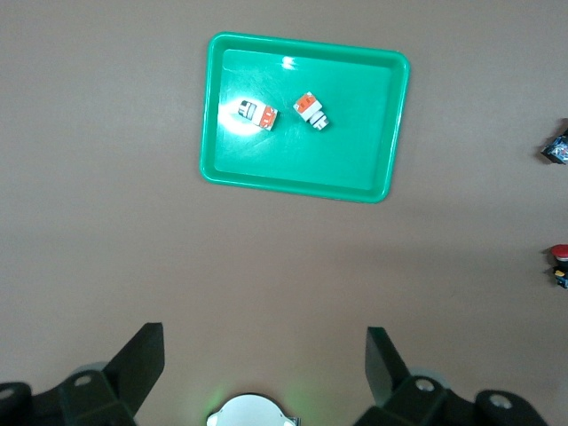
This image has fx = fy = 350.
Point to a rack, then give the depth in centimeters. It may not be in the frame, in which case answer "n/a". n/a
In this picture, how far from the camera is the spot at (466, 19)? ~56.8 cm.
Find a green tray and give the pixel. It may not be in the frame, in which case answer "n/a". (223, 169)
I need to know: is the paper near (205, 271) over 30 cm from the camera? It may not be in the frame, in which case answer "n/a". n/a
